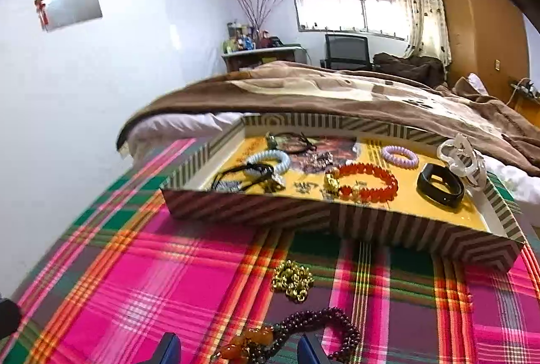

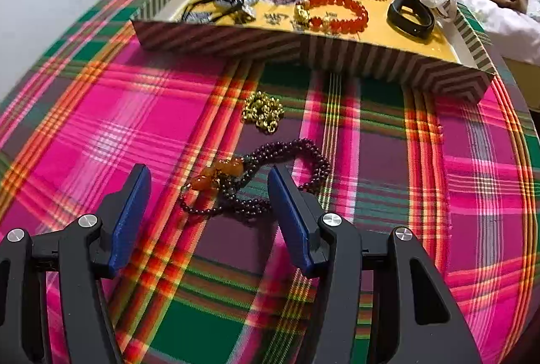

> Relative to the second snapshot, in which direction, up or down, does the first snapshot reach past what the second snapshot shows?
up
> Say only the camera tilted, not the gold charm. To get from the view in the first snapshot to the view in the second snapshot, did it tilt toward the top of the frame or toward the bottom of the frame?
toward the bottom of the frame
